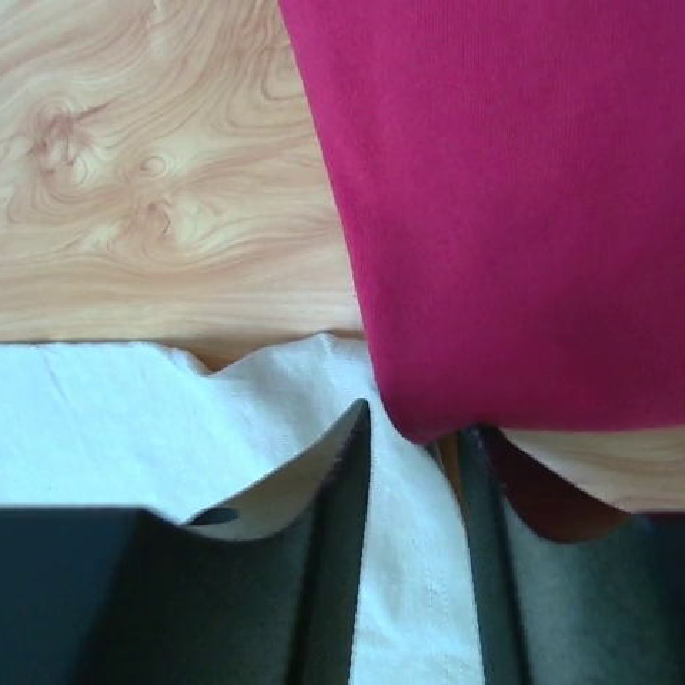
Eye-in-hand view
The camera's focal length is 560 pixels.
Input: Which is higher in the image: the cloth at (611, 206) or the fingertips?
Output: The cloth at (611, 206).
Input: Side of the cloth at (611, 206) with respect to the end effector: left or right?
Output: Right.
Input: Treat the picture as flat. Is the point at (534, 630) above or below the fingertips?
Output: Below.
